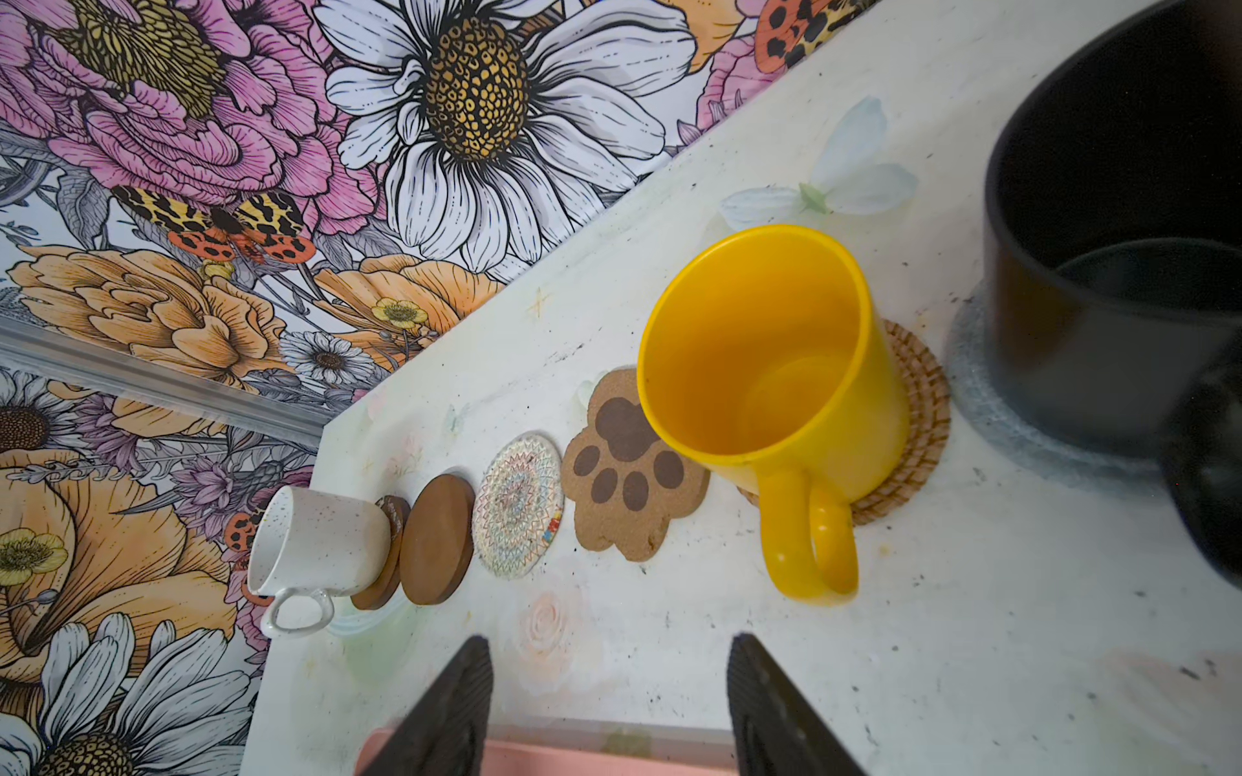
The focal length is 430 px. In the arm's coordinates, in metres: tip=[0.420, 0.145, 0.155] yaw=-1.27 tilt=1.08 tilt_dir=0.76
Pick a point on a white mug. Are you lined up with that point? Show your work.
White mug: at (321, 540)
Spot straight below the gripper: (810, 642)
Error right in the picture: about -0.378 m
Error up in the picture: about 0.077 m
Picture right, in the arm's axes = (cos(yaw), sin(yaw)) = (cos(-1.27), sin(-1.27)) = (0.296, -0.955)
Picture up, in the arm's axes = (-sin(yaw), cos(yaw)) = (0.955, 0.296)
Move = error right * picture right + error up * picture up = -0.378 * (0.296, -0.955) + 0.077 * (0.955, 0.296) = (-0.038, 0.384) m
Goal = tip + move = (0.420, 0.145) + (-0.038, 0.384) = (0.382, 0.529) m
Distance to move = sqrt((-0.038)^2 + 0.384^2) = 0.386 m
Lined up (within 0.02 m)? 0.386 >= 0.02, so no
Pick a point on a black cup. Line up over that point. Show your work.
Black cup: at (1114, 168)
Spot straight below the gripper: (810, 642)
Error right in the picture: about 0.132 m
Error up in the picture: about 0.125 m
Picture right, in the arm's axes = (cos(yaw), sin(yaw)) = (cos(-1.27), sin(-1.27)) = (0.296, -0.955)
Picture up, in the arm's axes = (-sin(yaw), cos(yaw)) = (0.955, 0.296)
Move = error right * picture right + error up * picture up = 0.132 * (0.296, -0.955) + 0.125 * (0.955, 0.296) = (0.158, -0.089) m
Goal = tip + move = (0.420, 0.145) + (0.158, -0.089) = (0.578, 0.056) m
Distance to move = sqrt(0.158^2 + (-0.089)^2) = 0.181 m
Already lined up (within 0.02 m)? 0.181 >= 0.02, so no
